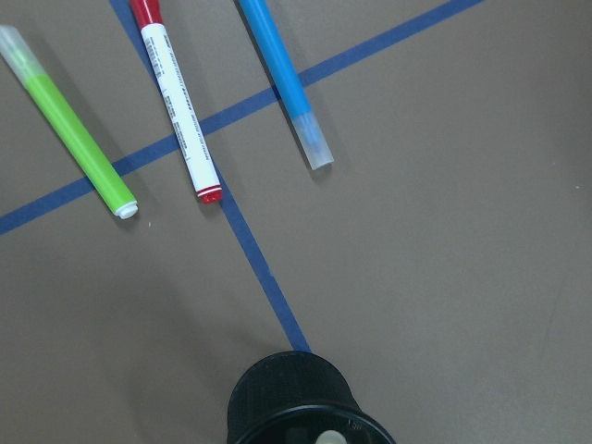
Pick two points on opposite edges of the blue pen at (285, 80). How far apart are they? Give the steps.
Physical span ≈ 1.5 cm
Opposite edges: (276, 85), (297, 76)
Span in the image = √((297 - 276)² + (85 - 76)²) = 23 px
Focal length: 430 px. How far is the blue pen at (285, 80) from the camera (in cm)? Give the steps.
Distance from the camera = focal length × physical span / span in the image = 430 × 1.5 / 23 = 28.0 cm
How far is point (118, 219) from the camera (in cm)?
27.1
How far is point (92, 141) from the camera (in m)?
0.264
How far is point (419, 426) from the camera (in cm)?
29.1
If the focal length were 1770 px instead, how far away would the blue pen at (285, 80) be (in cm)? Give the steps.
Distance from the camera = focal length × physical span / span in the image = 1770 × 1.5 / 23 = 115.4 cm
